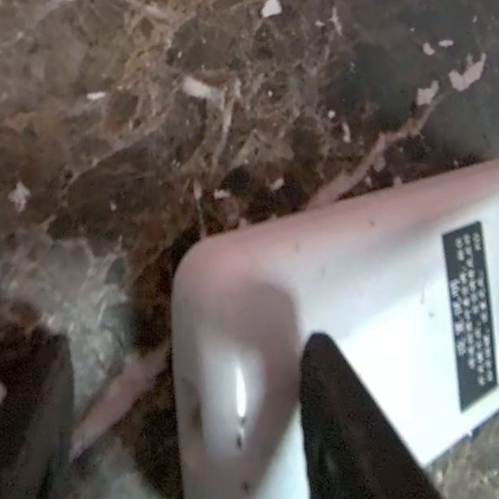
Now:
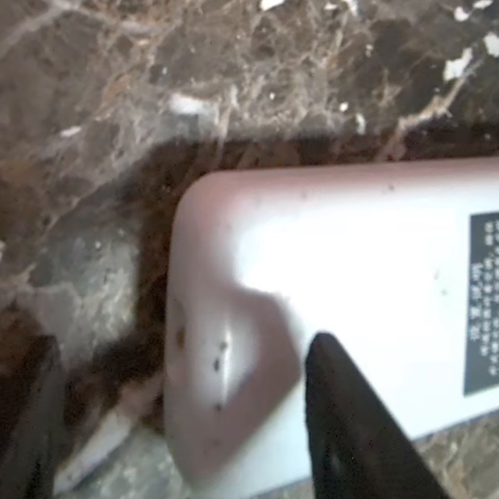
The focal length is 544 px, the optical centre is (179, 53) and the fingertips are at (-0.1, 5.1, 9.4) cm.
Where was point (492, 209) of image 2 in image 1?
[460, 224]
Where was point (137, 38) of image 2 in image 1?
[157, 22]
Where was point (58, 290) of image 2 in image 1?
[74, 245]
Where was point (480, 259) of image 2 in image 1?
[456, 275]
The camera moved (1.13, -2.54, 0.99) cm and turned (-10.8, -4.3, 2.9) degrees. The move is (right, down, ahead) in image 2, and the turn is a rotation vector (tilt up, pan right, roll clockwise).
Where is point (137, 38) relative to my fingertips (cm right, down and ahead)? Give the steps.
In image 1: (157, 22)
Lens distortion: small
With the camera's turn undone = (157, 22) rotated by (10.8, 4.3, -2.9) degrees = (194, -83)
Shift in y = -83 − 38 = -121 px
Pixels from centre = -83 − 53 = -136 px
Depth = (focal length × move down − pixels from centre × move ahead) / shift = (544 × (-2.54) − (-136) × 0.99) / (-121) = (-1381.76 − (-134.64)) / (-121) = -1247.12 / (-121) = 10.3 cm
Right of the camera = (x − centre x) × depth / focal length = (137 − 179) × 10.3 / 544 = -0.8 cm
Down from the camera = (y − centre y) × depth / focal length = (38 − 53) × 10.3 / 544 = -0.3 cm
Offset = (right, down, depth) − fingertips = (-0.8, -0.3, 10.3) − (-0.1, 5.1, 9.4) = (-0.7, -5.4, 0.9) cm
Between the fingers? no
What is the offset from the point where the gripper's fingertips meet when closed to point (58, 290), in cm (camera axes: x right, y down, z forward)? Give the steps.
In image 1: (74, 245)
Lens distortion: small
With the camera's turn undone = (74, 245) rotated by (10.8, 4.3, -2.9) degrees = (127, 138)
Shift in y = 138 − 290 = -152 px
Pixels from centre = 138 − 53 = 85 px
Depth = (focal length × move down − pixels from centre × move ahead) / shift = (544 × (-2.54) − 85 × 0.99) / (-152) = (-1381.76 − 84.15) / (-152) = -1465.91 / (-152) = 9.6 cm
Right of the camera ≈ -2.1 cm
Down from the camera ≈ 3.9 cm
Offset = (right, down, depth) − fingertips = (-2.1, 3.9, 9.6) − (-0.1, 5.1, 9.4) = (-2.0, -1.2, 0.2) cm
Between the fingers? maybe
